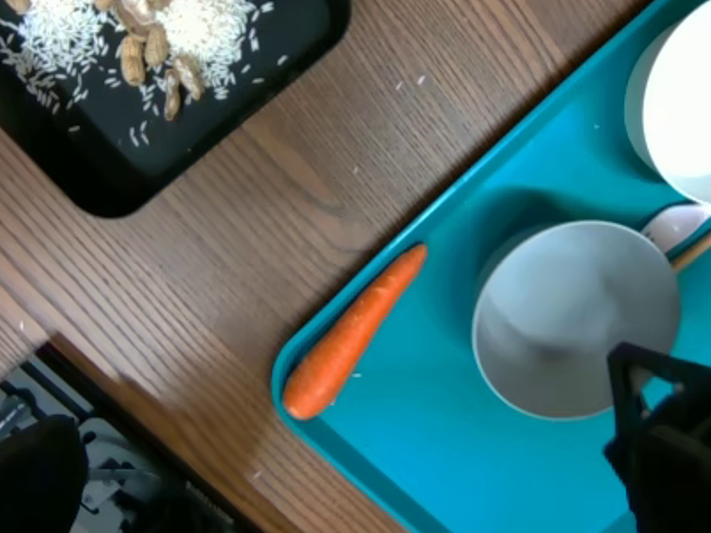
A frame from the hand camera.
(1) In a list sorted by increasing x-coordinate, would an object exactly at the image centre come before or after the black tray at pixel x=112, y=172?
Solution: after
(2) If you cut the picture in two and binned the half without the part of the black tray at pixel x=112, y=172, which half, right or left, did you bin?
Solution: right
